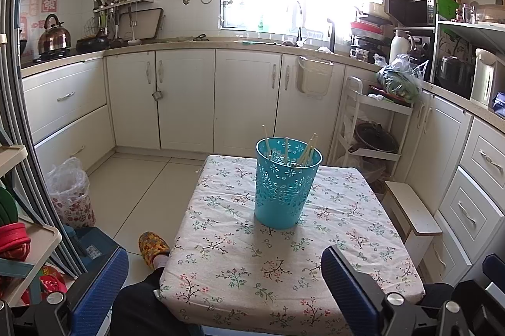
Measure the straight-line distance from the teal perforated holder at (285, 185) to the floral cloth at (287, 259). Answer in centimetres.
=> 13.8 cm
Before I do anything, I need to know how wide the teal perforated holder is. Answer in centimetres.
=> 11.2 cm
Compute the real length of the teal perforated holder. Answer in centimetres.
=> 19.8 cm
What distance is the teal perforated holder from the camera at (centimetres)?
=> 41.9 cm
